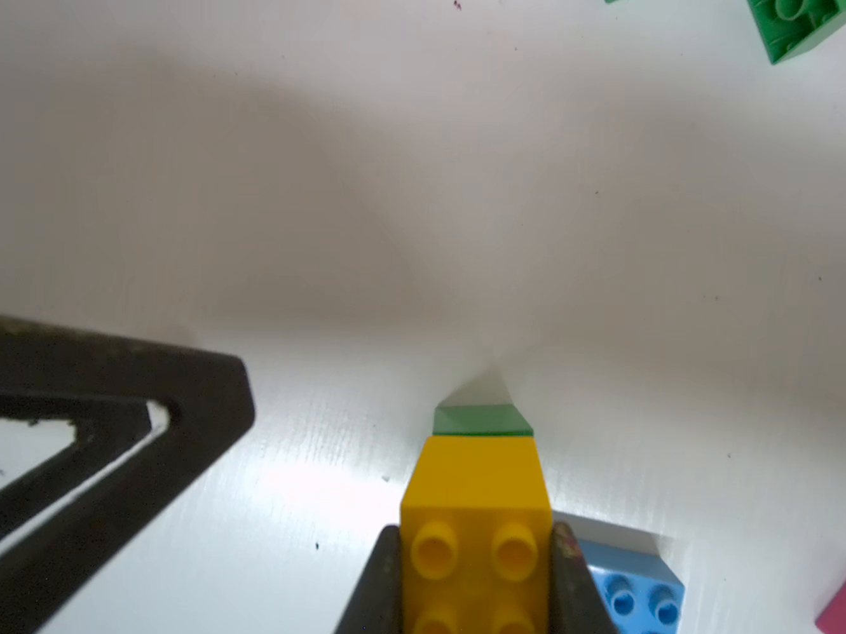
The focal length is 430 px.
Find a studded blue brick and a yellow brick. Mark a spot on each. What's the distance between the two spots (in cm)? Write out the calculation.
Studded blue brick: at (642, 591), depth ≈ 15.4 cm
Yellow brick: at (477, 506), depth ≈ 8.6 cm
Offset in the image plane ≈ 8.3 cm
Depth offset = 15.4 - 8.6 = 6.8 cm
Distance = √(offset in the image plane² + depth offset²) = √(8.3² + 6.8²) = 10.7 cm
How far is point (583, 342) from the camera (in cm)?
17.4
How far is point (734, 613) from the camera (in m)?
0.173
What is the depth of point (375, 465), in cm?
16.7
